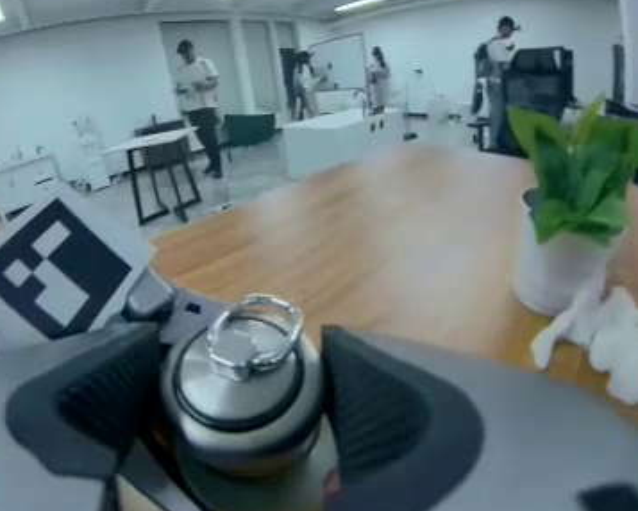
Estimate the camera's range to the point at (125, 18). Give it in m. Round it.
About 2.25 m.
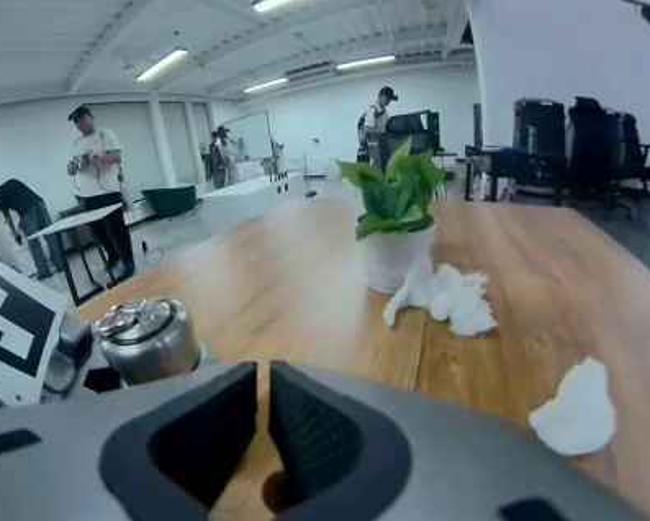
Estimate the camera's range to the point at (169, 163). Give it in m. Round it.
About 3.97 m.
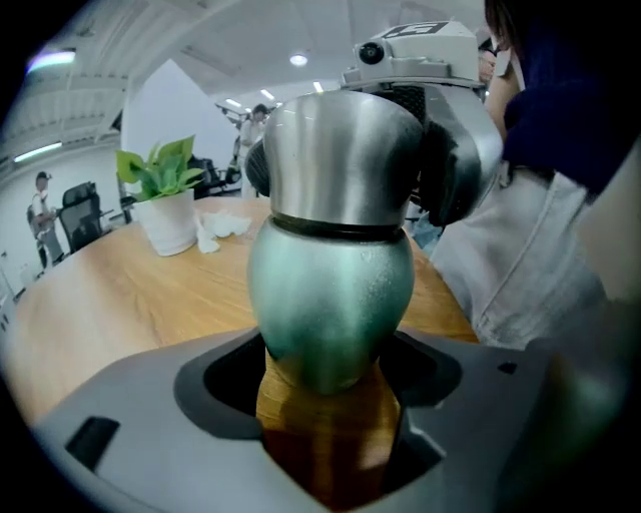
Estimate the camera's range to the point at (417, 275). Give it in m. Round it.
About 0.20 m.
